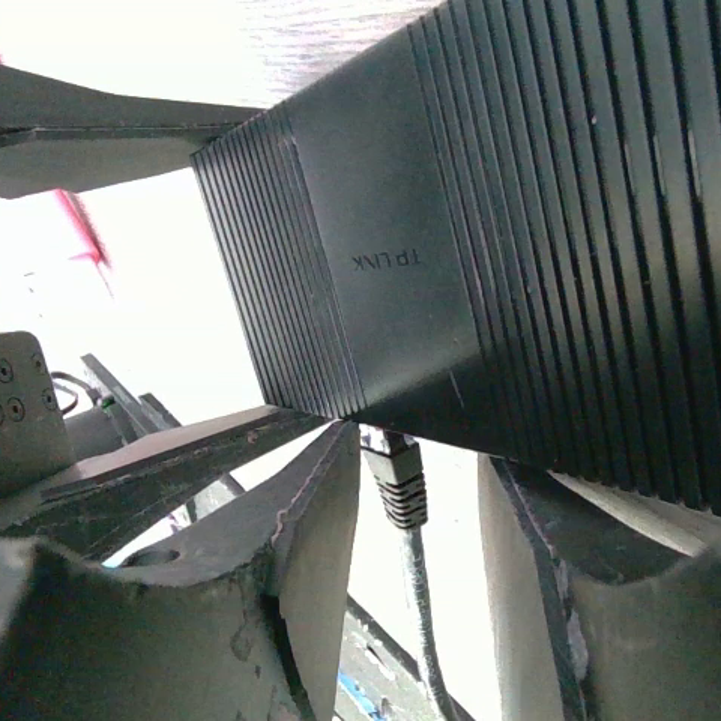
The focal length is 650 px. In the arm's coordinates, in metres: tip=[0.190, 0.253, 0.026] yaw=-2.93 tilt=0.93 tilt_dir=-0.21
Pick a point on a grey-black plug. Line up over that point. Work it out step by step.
Grey-black plug: at (394, 472)
Where the gripper would land: (412, 436)
Error right in the image ≈ 0.001 m
Error up in the image ≈ -0.006 m
Image right, in the arm's axes = (cos(yaw), sin(yaw)) = (cos(-2.93), sin(-2.93)) = (-0.978, -0.210)
Image up, in the arm's axes = (-sin(yaw), cos(yaw)) = (0.210, -0.978)
Move = error right * image right + error up * image up = 0.001 * (-0.978, -0.210) + (-0.006) * (0.210, -0.978) = (-0.002, 0.006) m
New position = tip + move = (0.190, 0.253) + (-0.002, 0.006) = (0.188, 0.259) m
Length of the move = sqrt((-0.002)^2 + 0.006^2) = 0.006 m
Lined up already (within 0.02 m)? 0.006 < 0.02, so yes
